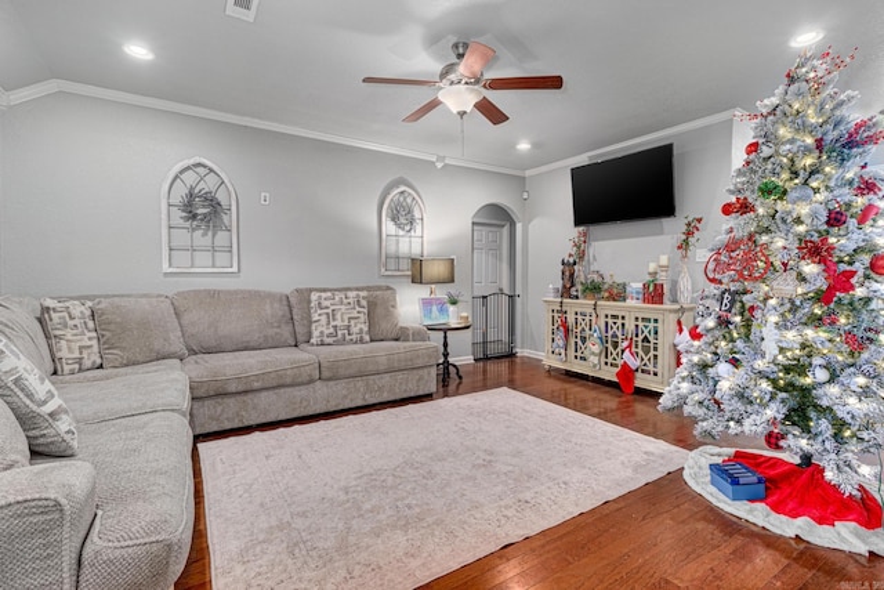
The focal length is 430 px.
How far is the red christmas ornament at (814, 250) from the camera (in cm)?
191.6
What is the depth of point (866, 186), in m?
1.911
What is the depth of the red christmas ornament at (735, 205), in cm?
221.3
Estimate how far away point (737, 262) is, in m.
2.156
